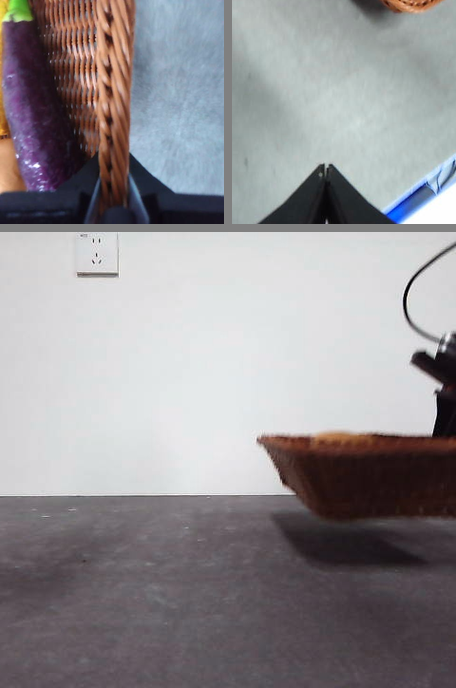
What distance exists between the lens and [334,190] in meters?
0.105

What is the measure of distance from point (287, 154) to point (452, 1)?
36.9 cm

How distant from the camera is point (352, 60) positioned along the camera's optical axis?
18.31 inches

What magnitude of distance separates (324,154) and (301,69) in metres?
0.129

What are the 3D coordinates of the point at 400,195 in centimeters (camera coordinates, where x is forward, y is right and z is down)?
(41.2, 7.4, 10.9)

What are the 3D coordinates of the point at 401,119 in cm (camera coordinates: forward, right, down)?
(44.7, 8.1, 1.1)

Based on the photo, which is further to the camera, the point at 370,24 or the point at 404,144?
the point at 370,24

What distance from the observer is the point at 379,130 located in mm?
437

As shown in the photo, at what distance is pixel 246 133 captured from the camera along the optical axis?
406mm

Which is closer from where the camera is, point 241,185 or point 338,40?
point 241,185

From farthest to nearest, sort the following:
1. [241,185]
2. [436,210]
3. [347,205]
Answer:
[436,210] > [241,185] > [347,205]

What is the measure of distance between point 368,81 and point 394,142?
9.6 cm

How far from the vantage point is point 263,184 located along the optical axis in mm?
389

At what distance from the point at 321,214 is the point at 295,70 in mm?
356

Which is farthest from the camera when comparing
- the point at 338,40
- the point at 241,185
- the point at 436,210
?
the point at 338,40

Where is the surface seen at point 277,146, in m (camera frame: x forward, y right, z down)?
(0.407, -0.088, 0.045)

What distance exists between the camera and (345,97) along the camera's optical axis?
1.460 feet

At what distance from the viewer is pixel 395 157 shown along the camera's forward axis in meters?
0.427

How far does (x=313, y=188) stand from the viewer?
105 mm

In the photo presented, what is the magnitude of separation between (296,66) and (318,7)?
107 mm

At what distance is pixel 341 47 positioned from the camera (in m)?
0.470

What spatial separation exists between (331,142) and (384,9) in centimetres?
23.5

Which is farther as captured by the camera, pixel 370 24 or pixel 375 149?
pixel 370 24
